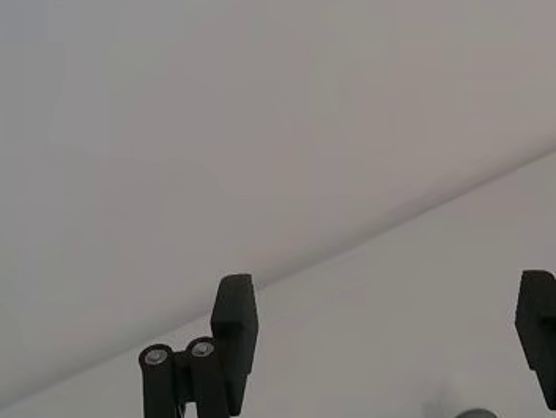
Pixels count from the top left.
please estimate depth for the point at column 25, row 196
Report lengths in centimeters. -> 43.7 cm
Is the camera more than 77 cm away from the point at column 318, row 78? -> no
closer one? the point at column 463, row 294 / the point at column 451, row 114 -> the point at column 463, row 294
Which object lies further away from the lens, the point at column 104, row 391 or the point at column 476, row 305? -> the point at column 104, row 391
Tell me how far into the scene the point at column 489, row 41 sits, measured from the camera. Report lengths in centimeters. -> 48.4 cm
